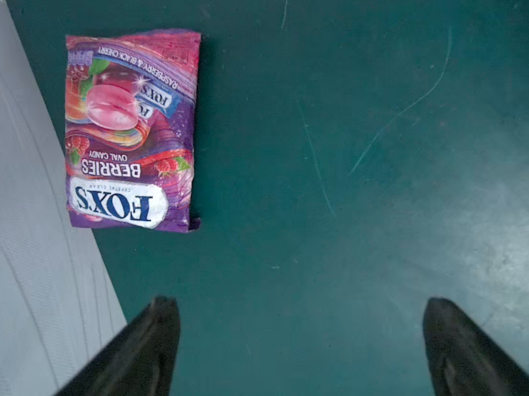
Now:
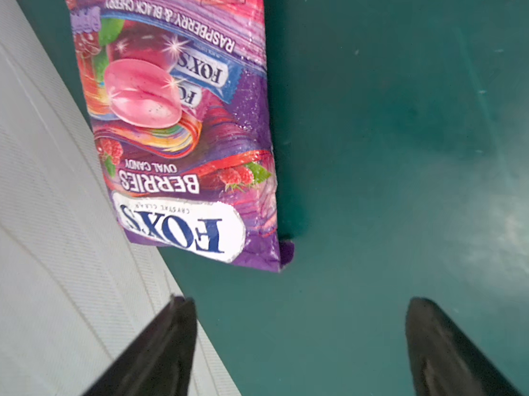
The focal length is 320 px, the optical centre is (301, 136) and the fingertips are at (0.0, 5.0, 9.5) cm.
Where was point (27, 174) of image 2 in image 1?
out of view
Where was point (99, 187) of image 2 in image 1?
[50, 185]
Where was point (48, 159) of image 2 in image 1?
[14, 156]
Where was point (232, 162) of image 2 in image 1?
[165, 156]
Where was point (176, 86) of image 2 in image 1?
[137, 105]
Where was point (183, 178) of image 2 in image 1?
[130, 166]
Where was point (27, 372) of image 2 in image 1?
out of view
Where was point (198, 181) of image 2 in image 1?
[140, 168]
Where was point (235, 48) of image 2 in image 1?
[178, 87]
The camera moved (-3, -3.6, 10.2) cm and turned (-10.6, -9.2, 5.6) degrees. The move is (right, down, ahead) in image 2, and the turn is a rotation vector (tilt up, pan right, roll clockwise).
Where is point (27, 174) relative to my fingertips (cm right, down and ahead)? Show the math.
Match in image 1: out of view, so can't triangulate
Depth by eye ≈ 22.9 cm
Right of the camera = (x - centre x) * depth / focal length = (27 - 301) * 22.9 / 320 = -19.6 cm
Down from the camera = (y - centre y) * depth / focal length = (174 - 136) * 22.9 / 320 = 2.7 cm
From the fingertips = (right, down, depth) - fingertips = (-19.6, 2.7, 22.9) - (0.0, 5.0, 9.5) = (-19.6, -2.3, 13.4) cm
Between the fingers? no
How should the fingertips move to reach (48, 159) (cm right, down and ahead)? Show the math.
Match in image 1: (14, 156)
Lens distortion: small
With the camera's turn undone = (14, 156) rotated by (10.6, 9.2, -5.6) degrees = (96, 120)
Shift in x = 96 - 48 = 48 px
Pixels from centre = 96 - 301 = -205 px
Depth = (focal length * move right - pixels from centre * move ahead) / shift = (320 * (-3) - (-205) * 10.2) / 48 = (-960 - (-2091)) / 48 = 1131 / 48 = 23.6 cm
Right of the camera = (x - centre x) * depth / focal length = (48 - 301) * 23.6 / 320 = -18.7 cm
Down from the camera = (y - centre y) * depth / focal length = (159 - 136) * 23.6 / 320 = 1.7 cm
From the fingertips = (right, down, depth) - fingertips = (-18.7, 1.7, 23.6) - (0.0, 5.0, 9.5) = (-18.7, -3.3, 14.1) cm
Between the fingers? no
